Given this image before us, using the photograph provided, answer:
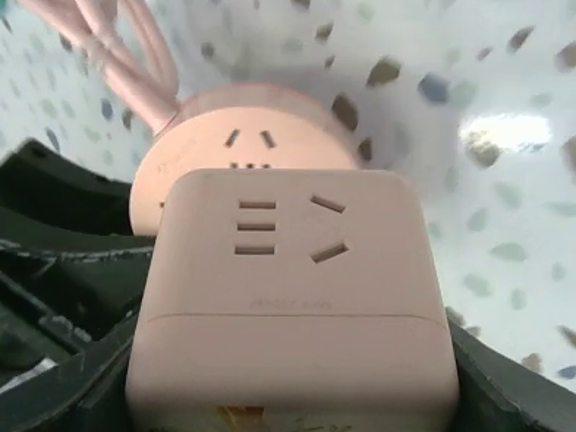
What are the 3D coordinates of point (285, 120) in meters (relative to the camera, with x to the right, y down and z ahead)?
(-0.001, -0.036, 0.222)

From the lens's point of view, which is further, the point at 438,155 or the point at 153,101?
the point at 438,155

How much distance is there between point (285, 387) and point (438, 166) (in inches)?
7.91

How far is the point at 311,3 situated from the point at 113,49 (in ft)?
0.312

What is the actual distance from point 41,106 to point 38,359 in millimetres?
258

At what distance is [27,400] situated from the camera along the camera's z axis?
83 mm

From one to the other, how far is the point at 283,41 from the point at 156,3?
0.092 metres

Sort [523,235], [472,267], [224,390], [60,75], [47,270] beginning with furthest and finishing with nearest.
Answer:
[60,75]
[472,267]
[523,235]
[47,270]
[224,390]

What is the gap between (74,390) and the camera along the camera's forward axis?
87mm

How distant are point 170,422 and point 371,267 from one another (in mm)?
45

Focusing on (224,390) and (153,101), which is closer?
(224,390)

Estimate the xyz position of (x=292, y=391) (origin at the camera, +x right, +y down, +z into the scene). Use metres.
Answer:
(0.001, 0.028, 0.091)

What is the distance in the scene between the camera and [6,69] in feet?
1.542

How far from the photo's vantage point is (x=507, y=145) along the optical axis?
247 mm

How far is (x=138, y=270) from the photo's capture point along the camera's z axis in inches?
9.52

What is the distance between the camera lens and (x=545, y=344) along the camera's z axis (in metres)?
0.276

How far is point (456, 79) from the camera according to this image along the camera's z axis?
0.249 metres

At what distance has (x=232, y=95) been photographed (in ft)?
0.747

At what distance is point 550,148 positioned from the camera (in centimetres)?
23.7

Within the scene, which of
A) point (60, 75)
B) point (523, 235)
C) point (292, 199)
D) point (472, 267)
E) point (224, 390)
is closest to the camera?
point (224, 390)

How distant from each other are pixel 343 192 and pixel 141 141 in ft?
0.993

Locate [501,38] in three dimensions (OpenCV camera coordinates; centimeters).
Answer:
(8.5, -7.1, 23.1)

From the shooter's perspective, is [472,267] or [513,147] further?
[472,267]
